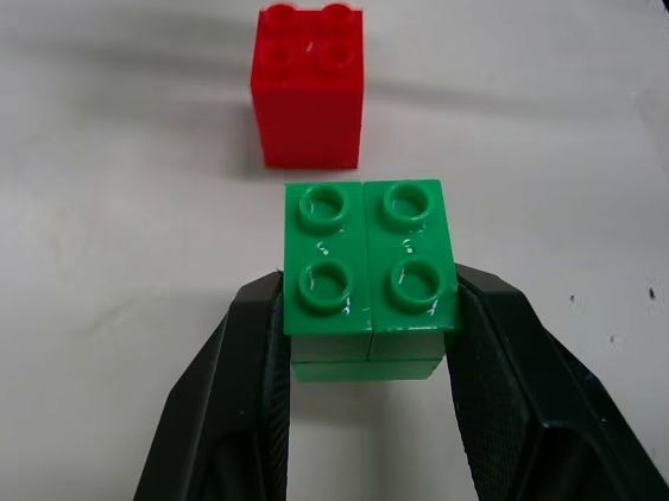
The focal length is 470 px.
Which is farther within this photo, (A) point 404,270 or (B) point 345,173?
(B) point 345,173

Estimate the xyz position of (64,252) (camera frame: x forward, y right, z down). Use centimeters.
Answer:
(14.4, -8.5, 0.1)

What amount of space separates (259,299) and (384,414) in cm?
5.1

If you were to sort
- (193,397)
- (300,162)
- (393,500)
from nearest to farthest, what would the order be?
(193,397)
(393,500)
(300,162)

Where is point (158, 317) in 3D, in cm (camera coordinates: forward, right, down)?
(13.3, -5.1, 1.9)

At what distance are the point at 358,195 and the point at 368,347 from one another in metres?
0.03

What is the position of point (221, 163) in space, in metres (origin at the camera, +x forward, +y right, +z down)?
(0.158, -0.038, -0.030)

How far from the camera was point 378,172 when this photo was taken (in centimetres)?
15.7

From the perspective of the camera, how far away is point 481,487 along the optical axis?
0.257 feet

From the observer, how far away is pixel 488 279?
89mm

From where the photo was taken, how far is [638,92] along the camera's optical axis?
175 millimetres

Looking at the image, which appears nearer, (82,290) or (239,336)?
(239,336)

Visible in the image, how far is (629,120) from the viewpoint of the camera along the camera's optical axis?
169 millimetres

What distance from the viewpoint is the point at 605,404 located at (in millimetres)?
63

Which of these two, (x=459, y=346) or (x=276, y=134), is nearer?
(x=459, y=346)

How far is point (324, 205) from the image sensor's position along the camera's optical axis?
0.310 ft

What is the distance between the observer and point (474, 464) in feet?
0.27

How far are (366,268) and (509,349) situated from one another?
1.15 inches

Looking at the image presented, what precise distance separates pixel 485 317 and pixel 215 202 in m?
0.10

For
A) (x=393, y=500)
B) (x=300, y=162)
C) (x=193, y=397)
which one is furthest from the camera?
(x=300, y=162)

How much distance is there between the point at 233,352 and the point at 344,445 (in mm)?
55

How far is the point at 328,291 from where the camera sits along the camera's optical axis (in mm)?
86
